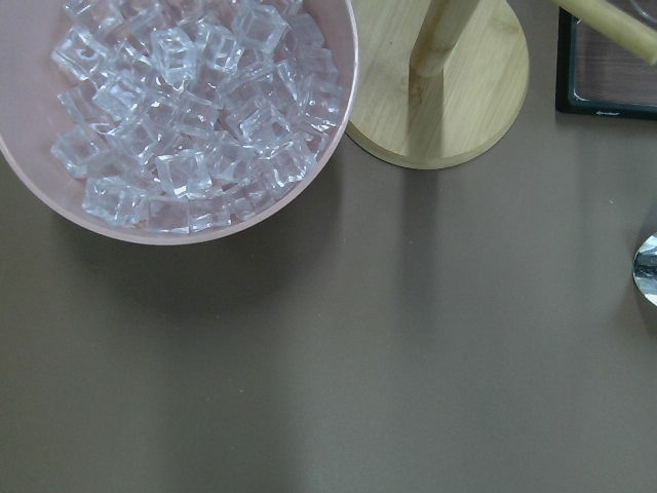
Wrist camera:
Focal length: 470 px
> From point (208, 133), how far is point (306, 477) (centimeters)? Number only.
24.1
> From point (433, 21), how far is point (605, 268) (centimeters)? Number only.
21.5
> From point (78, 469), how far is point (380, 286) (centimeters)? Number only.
24.4
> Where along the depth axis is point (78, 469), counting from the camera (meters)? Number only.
0.324
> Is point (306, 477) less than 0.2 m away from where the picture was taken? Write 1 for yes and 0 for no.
0
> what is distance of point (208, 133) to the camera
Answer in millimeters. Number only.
297
